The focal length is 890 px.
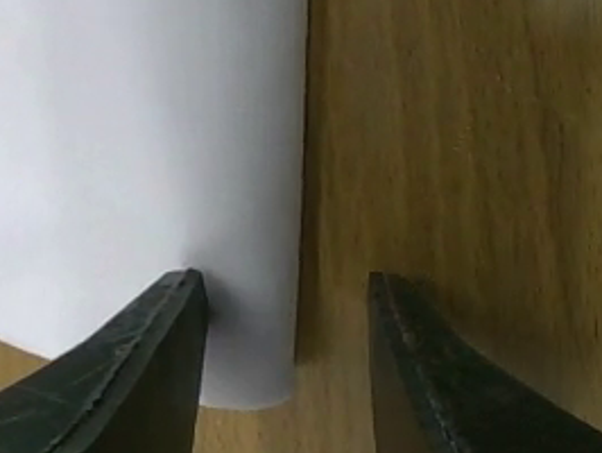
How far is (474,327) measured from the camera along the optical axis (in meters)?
0.149

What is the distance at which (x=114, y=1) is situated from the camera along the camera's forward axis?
0.490 feet

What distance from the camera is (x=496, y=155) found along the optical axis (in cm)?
13.8

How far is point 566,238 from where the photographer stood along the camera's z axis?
0.452 ft

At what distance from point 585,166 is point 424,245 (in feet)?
0.098

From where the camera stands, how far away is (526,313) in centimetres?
14.5

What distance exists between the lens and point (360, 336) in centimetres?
15.9

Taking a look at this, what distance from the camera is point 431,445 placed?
0.077 metres

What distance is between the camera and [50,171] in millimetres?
167

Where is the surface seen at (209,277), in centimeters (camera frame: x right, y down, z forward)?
(-1.6, 0.9, 16.0)

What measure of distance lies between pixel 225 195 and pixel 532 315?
5.6 cm

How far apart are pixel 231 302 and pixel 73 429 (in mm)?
77

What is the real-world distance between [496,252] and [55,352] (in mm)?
95

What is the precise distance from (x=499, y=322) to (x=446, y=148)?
0.101 feet

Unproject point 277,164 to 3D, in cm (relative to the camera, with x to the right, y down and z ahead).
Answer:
(-0.4, -1.1, 15.1)

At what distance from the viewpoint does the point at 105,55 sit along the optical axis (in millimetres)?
154

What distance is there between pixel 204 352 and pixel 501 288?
0.177ft

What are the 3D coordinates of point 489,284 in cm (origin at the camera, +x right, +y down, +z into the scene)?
(3.1, 0.9, 14.6)
